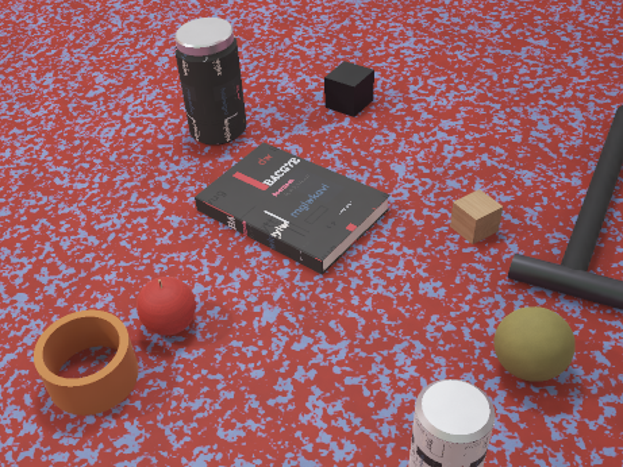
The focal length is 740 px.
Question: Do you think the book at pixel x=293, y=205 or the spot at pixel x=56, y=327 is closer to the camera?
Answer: The spot at pixel x=56, y=327

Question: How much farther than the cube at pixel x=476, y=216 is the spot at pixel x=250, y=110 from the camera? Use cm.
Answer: 23.3 cm

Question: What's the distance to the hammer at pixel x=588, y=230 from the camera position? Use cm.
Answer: 81.1 cm

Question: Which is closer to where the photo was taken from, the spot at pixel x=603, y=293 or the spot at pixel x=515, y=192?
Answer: The spot at pixel x=603, y=293

